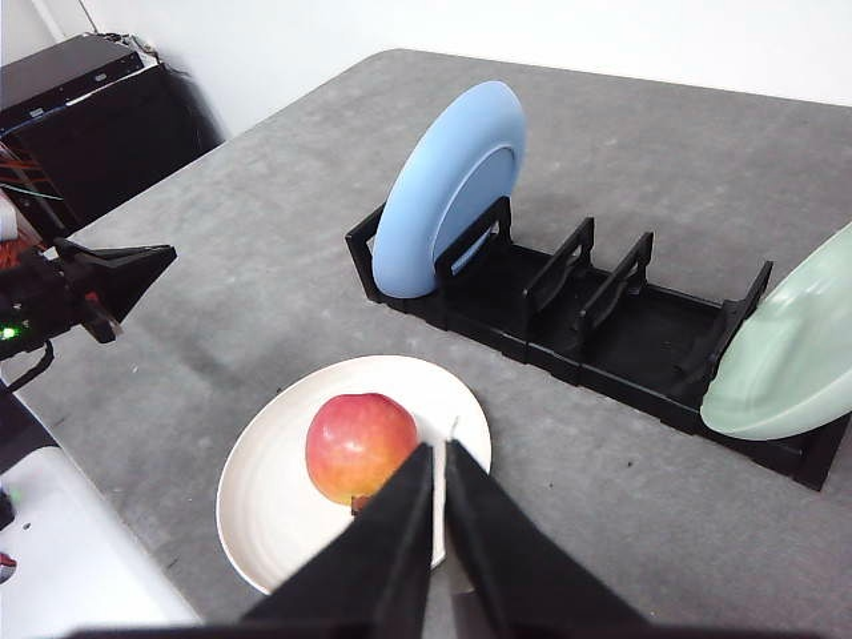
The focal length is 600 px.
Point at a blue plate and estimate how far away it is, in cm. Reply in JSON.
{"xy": [462, 165], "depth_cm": 44.1}
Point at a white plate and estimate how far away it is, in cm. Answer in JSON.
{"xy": [276, 519], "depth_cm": 42.8}
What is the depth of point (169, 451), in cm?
50.6
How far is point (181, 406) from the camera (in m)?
0.541
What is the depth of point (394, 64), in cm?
102.3
